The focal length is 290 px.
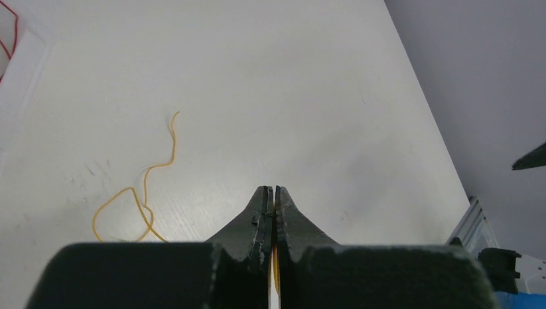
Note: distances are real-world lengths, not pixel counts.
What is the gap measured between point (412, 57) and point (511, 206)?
0.52m

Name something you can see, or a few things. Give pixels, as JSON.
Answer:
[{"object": "yellow strand", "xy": [275, 264]}]

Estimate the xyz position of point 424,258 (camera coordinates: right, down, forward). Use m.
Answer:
(0.017, 0.012, 0.032)

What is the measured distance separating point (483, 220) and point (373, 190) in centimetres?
51.7

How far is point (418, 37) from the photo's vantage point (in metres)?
0.81

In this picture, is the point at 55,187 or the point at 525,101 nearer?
the point at 55,187

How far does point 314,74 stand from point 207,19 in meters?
0.23

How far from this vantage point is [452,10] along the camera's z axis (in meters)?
0.73

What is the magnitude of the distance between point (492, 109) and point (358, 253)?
0.93 metres

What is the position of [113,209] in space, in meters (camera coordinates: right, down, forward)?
(-0.188, 0.064, 0.339)

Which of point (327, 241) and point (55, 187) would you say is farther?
point (55, 187)

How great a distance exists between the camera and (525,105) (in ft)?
2.29

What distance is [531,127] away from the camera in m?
0.71

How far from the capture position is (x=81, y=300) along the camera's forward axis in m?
0.03

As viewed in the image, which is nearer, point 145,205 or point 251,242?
point 251,242

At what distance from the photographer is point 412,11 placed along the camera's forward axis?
797mm

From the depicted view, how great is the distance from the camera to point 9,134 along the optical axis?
0.27m

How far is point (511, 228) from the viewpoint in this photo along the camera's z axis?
82.7 centimetres
